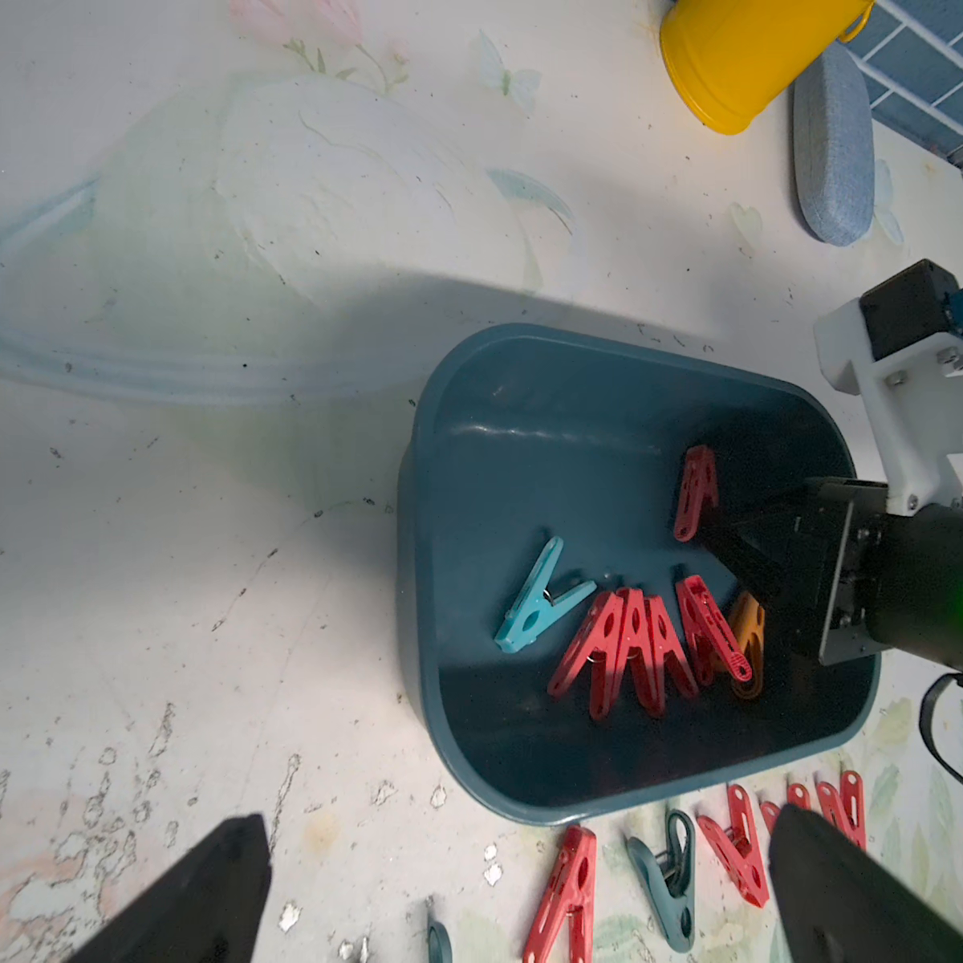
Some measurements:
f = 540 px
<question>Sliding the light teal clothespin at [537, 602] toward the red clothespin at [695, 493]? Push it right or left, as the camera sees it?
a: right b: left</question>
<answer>a</answer>
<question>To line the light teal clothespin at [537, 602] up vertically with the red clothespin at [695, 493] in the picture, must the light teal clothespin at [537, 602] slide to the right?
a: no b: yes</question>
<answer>b</answer>
